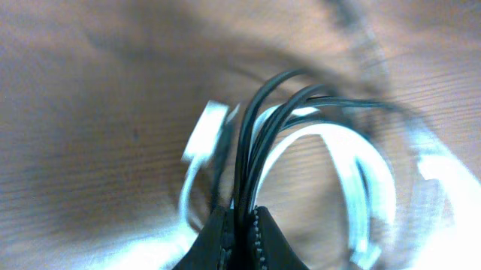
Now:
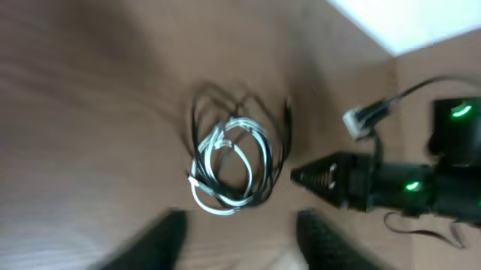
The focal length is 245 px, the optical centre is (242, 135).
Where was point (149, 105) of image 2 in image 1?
[96, 52]
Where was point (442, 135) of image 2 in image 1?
moved
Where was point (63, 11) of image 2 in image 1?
out of view
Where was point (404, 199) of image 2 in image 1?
moved
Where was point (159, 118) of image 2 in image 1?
[126, 79]
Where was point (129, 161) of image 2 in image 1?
[68, 184]
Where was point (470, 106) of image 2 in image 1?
moved
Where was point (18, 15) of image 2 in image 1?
out of view
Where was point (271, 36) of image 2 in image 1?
out of view
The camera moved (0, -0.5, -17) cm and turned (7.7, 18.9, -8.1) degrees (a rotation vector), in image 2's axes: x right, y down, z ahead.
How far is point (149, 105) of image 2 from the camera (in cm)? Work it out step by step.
In image 1: (96, 52)
Lens distortion: small
Corrected for the turn = (96, 52) rotated by (-7.7, -18.9, 8.1) degrees = (-17, 38)
Shift in x = -17 − 149 = -166 px
Pixels from centre = -17 − 242 = -259 px
Depth = (focal length × move right − pixels from centre × move ahead) / shift = (245 × 0 − (-259) × (-17)) / (-166) = (0 − 4403) / (-166) = -4403 / (-166) = 26.5 cm
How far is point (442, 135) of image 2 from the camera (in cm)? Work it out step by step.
In image 1: it moved, so can't triangulate
Depth ≈ 22.8 cm
